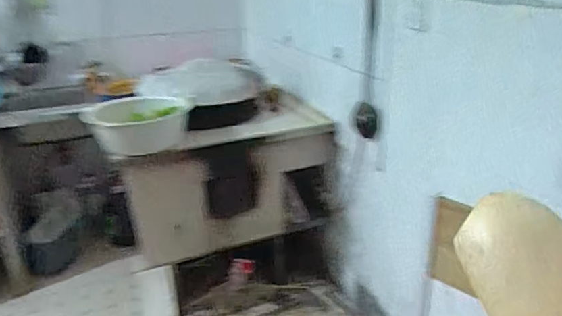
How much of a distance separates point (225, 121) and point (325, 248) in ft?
2.43

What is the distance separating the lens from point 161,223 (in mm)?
2199

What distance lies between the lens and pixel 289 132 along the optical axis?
5.610 feet

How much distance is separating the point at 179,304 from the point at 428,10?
1632 millimetres

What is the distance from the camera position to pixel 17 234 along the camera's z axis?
6.791ft

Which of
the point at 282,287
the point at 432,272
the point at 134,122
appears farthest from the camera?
the point at 282,287

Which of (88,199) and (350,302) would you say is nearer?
(350,302)

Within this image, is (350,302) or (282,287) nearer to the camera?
(350,302)

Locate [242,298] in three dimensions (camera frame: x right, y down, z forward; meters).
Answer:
(-0.167, 0.618, 2.056)

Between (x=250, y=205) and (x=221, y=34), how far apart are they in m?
1.25

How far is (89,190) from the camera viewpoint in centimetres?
234.3

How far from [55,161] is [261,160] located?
3.869 feet

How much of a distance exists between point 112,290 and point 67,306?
199 mm

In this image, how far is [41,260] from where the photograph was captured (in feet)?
8.25

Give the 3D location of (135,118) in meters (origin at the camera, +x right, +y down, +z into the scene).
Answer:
(-0.462, -0.126, 1.483)

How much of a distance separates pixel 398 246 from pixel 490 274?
1588mm

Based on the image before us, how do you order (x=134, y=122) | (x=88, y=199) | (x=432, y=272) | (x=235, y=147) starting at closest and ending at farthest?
1. (x=432, y=272)
2. (x=134, y=122)
3. (x=235, y=147)
4. (x=88, y=199)

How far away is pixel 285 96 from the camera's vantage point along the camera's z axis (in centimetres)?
190.4

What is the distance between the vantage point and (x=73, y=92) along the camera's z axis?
7.328 ft

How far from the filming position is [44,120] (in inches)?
86.46

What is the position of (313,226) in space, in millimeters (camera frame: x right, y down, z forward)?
(139, 293, 1974)

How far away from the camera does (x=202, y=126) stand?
1699 mm

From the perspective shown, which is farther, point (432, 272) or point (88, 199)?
point (88, 199)
